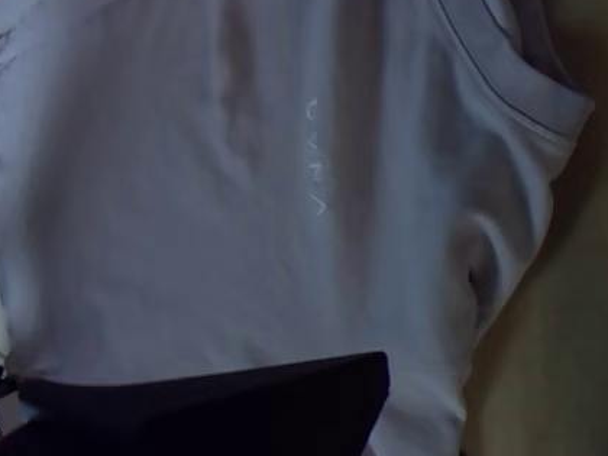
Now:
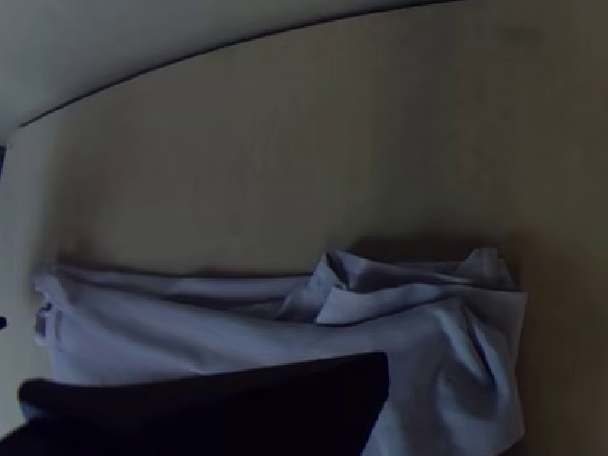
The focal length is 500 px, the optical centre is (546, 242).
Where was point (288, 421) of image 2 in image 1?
on the gripper
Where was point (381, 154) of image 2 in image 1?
out of view
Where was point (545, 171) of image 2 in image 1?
out of view
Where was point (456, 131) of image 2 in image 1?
out of view
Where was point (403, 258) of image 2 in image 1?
out of view
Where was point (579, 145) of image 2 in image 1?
out of view
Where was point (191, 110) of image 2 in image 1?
out of view
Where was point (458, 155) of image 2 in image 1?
out of view
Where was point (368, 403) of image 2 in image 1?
on the gripper
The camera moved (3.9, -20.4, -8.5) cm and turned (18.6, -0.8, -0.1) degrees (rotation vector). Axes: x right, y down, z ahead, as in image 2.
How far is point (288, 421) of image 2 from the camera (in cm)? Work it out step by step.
Match in image 1: it moves with the camera, so can't triangulate
Estimated depth ≈ 6.8 cm
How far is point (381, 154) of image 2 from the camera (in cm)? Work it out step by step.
Match in image 1: out of view, so can't triangulate
Estimated depth ≈ 36.4 cm
